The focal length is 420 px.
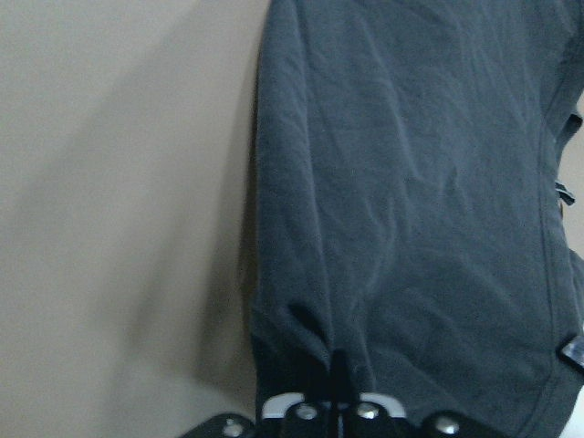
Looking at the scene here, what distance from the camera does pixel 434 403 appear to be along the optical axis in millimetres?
195

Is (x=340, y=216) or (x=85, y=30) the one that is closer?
(x=85, y=30)

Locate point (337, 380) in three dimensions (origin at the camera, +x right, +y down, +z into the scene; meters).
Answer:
(0.014, 0.049, 0.131)

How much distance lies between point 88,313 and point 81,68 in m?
0.079

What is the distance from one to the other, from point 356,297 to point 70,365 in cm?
10.5

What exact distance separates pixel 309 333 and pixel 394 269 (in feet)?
0.224

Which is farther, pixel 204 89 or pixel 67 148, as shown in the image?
pixel 204 89

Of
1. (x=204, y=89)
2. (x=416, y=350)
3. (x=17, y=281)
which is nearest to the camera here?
(x=17, y=281)

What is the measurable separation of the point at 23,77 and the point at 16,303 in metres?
0.068

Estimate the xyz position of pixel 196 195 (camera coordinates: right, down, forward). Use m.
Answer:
(-0.035, -0.010, 0.157)

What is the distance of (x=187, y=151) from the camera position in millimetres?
157

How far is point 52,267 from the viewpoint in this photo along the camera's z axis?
0.415 ft

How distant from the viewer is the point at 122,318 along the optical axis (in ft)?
0.449

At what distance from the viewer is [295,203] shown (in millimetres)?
163

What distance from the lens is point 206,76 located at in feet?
0.546

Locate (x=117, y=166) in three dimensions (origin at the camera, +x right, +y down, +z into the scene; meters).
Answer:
(-0.058, -0.018, 0.142)

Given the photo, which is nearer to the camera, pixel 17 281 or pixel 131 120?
pixel 17 281

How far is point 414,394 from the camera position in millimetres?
190

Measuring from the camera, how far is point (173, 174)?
15.3 cm

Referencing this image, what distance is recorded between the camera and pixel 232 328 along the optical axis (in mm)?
160

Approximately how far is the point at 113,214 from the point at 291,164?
67 millimetres

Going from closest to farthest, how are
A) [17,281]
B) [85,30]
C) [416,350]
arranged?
[17,281]
[85,30]
[416,350]

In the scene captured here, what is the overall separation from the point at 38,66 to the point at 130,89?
0.091ft
